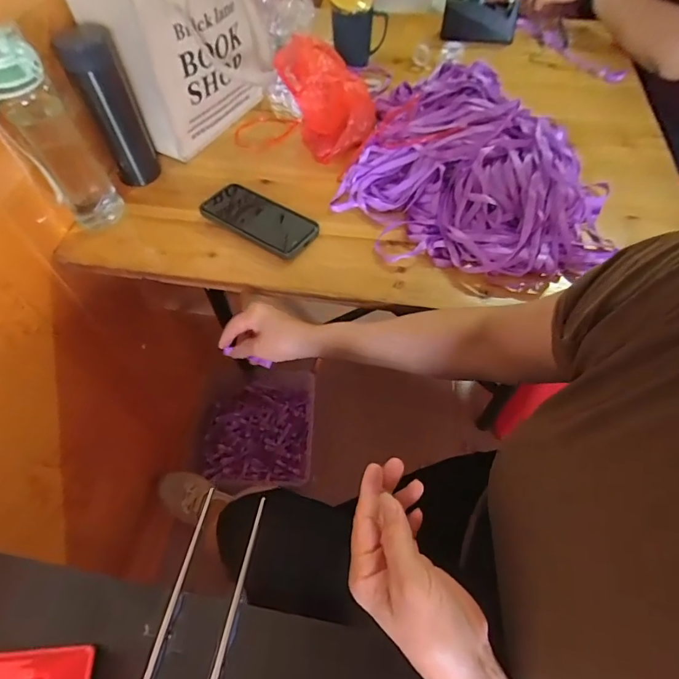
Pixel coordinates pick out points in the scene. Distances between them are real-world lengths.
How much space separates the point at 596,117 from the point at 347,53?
21.52 inches

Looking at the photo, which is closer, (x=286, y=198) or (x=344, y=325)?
(x=344, y=325)

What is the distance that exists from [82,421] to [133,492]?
249 mm

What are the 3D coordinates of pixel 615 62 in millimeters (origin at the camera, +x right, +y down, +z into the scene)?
(550, -552, 848)

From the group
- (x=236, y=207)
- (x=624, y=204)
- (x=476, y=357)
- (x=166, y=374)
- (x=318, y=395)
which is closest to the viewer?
(x=476, y=357)

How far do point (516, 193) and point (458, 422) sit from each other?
2.791ft

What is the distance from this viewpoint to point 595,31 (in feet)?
3.011

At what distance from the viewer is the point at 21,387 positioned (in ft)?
1.862

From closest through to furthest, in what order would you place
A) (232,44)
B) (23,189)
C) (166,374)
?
(23,189) < (232,44) < (166,374)

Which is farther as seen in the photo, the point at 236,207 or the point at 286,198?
the point at 236,207

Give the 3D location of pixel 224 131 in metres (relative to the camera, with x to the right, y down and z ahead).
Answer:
(-0.198, -0.357, 0.730)

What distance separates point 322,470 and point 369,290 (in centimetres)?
79.4

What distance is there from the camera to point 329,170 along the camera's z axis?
0.670 m

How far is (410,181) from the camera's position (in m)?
0.596

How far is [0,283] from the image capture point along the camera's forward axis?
0.502 meters

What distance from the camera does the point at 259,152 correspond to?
0.708 metres

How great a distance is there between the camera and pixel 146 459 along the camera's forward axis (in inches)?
40.36

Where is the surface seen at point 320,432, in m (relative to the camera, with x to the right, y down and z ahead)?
(-0.056, 0.265, 1.221)

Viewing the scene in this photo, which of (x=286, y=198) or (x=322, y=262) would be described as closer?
(x=322, y=262)

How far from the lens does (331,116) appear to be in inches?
27.55

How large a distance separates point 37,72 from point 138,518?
2.955 feet

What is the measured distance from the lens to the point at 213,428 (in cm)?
110.6

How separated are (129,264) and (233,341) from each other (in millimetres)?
178
